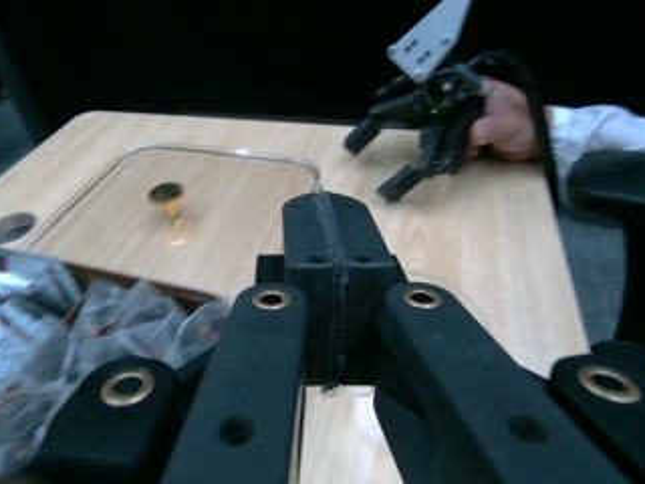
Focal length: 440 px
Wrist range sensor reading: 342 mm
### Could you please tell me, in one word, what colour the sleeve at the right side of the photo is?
White

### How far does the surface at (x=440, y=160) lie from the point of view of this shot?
40.4 cm

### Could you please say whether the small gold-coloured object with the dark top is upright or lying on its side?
It is upright.

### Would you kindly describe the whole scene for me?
A black gripper fills the foreground, above a light wood-grain table with a clear-looking tray or panel and a small gold-coloured object with a dark top. At the left edge there is a container of items in clear plastic bags. On the far side, a person's hand is by another black gripper-like device with a pale metal plate on it.

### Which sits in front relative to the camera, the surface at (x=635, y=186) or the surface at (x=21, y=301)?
the surface at (x=21, y=301)

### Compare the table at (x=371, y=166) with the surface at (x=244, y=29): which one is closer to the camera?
the table at (x=371, y=166)

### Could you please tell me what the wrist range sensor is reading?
The wrist range sensor reads 342 mm.

